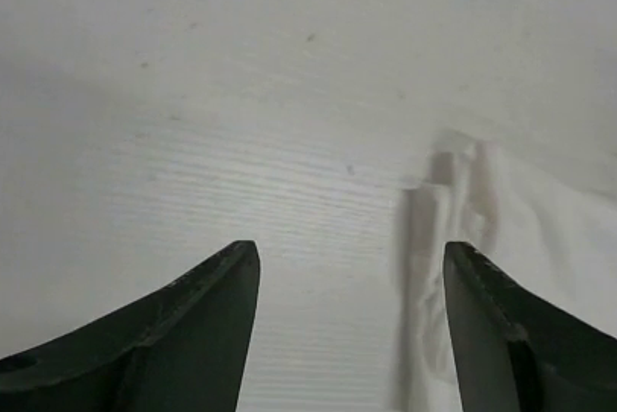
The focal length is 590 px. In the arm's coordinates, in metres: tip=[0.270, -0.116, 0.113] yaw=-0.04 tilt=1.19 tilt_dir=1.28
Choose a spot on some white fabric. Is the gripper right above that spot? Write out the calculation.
White fabric: at (582, 250)
Spot straight below the gripper: (217, 283)
Offset right in the picture: about 0.220 m
Offset up in the picture: about 0.027 m
Picture right, in the arm's axes = (cos(yaw), sin(yaw)) = (cos(-0.04), sin(-0.04)) = (0.999, -0.040)
Picture up, in the arm's axes = (-sin(yaw), cos(yaw)) = (0.040, 0.999)
Move = offset right * picture right + offset up * picture up = 0.220 * (0.999, -0.040) + 0.027 * (0.040, 0.999) = (0.221, 0.018) m
Target = tip + move = (0.270, -0.116) + (0.221, 0.018) = (0.491, -0.098) m
Length of the move = sqrt(0.221^2 + 0.018^2) = 0.222 m
Lined up (within 0.02 m)? 0.222 >= 0.02, so no
